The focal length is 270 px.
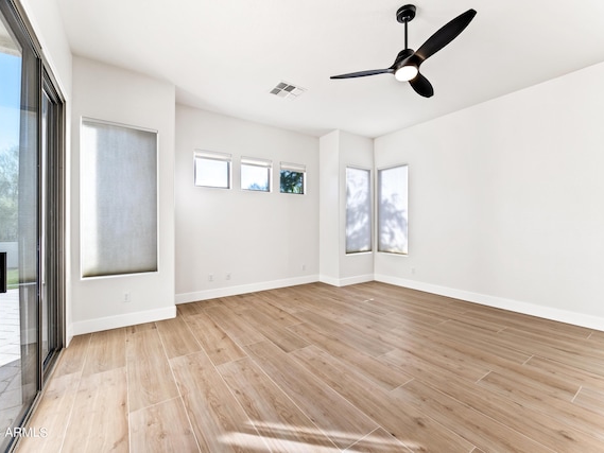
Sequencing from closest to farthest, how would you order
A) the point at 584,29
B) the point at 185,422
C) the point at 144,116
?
the point at 185,422 → the point at 584,29 → the point at 144,116

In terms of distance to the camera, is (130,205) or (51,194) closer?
(51,194)

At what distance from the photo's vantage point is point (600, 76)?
9.77 feet

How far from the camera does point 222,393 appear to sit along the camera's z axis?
6.53 feet

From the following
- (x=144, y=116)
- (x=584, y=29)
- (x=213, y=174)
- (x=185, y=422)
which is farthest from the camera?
(x=213, y=174)

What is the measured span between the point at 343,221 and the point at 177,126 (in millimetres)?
3348

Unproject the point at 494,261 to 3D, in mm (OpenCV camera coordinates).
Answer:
(2923, 532, 3915)

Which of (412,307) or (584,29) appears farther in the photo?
(412,307)

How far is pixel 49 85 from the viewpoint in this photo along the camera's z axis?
2365 mm

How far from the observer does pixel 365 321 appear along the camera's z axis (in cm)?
338

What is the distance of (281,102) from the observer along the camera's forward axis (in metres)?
4.10

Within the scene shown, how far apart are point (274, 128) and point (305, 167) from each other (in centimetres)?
96

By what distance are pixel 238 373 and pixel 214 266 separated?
2.53 m

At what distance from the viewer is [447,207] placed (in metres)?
4.52

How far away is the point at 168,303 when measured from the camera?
139 inches

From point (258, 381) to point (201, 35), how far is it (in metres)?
3.25

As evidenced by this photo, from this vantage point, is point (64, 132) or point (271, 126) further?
point (271, 126)

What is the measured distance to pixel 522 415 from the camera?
5.49 ft

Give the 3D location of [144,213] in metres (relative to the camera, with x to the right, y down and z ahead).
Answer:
(-1.96, -0.16, 3.39)

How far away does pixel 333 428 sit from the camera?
63.9 inches

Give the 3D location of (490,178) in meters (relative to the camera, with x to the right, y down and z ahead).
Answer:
(2.91, -0.73, 3.96)

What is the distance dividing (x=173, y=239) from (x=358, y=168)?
3817mm

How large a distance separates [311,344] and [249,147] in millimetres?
3551
